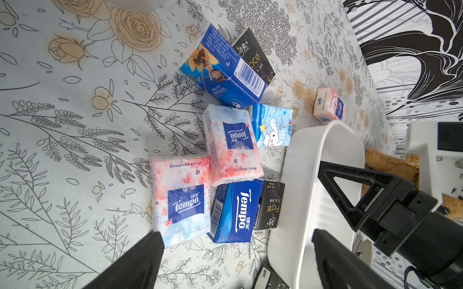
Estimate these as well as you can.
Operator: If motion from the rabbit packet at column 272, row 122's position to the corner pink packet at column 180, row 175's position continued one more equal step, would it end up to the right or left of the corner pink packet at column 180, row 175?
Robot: left
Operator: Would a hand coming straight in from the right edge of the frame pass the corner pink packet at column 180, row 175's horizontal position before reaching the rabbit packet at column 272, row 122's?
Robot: no
